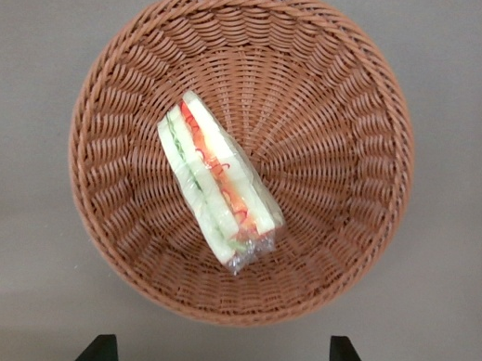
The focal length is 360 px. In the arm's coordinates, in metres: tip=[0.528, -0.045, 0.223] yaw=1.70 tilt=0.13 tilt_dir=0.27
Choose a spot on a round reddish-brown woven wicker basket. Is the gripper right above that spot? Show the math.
Round reddish-brown woven wicker basket: at (291, 76)
Where the gripper would land: (232, 265)
Error right in the picture ≈ 0.052 m
Error up in the picture ≈ 0.131 m
Picture right, in the arm's axes = (cos(yaw), sin(yaw)) = (cos(1.70), sin(1.70)) = (-0.129, 0.992)
Picture up, in the arm's axes = (-sin(yaw), cos(yaw)) = (-0.992, -0.129)
Move = error right * picture right + error up * picture up = 0.052 * (-0.129, 0.992) + 0.131 * (-0.992, -0.129) = (-0.137, 0.035) m
Target = tip + move = (0.528, -0.045) + (-0.137, 0.035) = (0.391, -0.010) m
Length of the move = sqrt((-0.137)^2 + 0.035^2) = 0.141 m
Lined up (within 0.02 m)? 0.141 >= 0.02, so no
